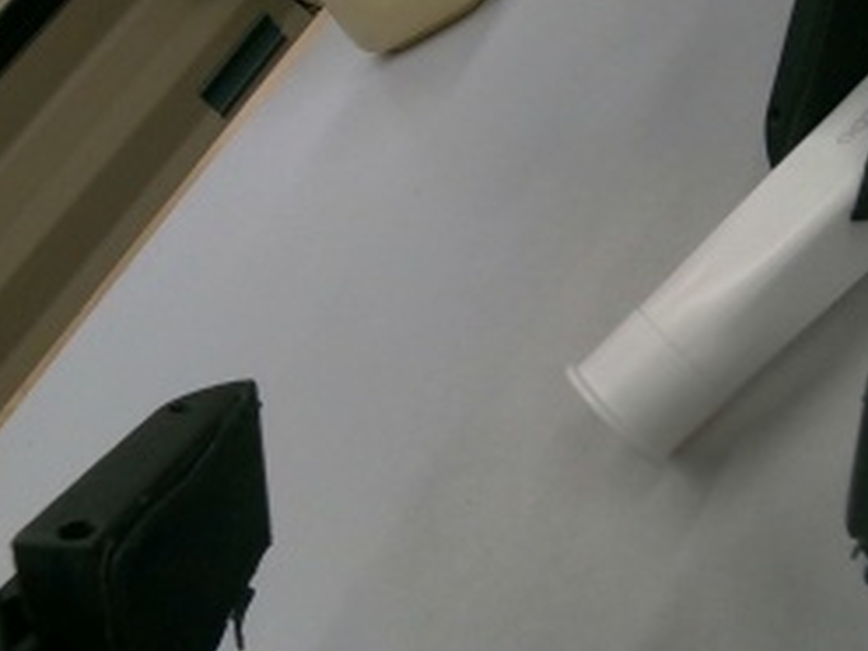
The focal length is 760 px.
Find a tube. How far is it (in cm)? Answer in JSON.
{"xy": [785, 253], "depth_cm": 13.1}
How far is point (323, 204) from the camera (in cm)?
32.3
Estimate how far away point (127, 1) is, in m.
1.309
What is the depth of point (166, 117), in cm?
139.5
